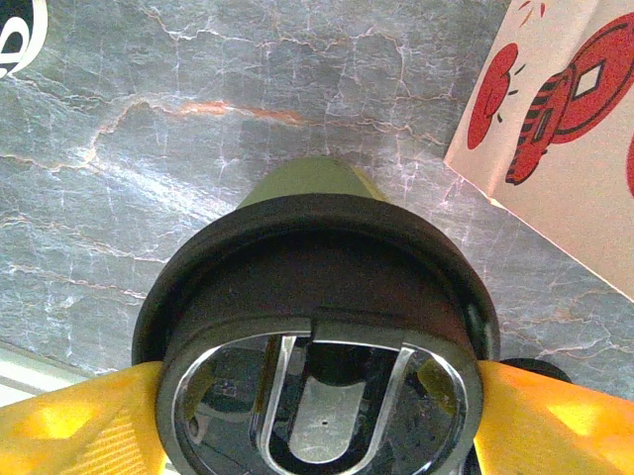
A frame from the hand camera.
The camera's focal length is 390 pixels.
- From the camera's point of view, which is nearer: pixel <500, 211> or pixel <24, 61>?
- pixel <24, 61>
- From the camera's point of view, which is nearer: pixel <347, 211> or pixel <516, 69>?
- pixel <347, 211>
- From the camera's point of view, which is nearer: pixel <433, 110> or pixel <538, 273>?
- pixel <433, 110>
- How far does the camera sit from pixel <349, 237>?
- 84 mm
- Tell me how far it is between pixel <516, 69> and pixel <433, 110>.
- 41 mm
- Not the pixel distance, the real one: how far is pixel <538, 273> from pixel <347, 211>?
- 178 mm
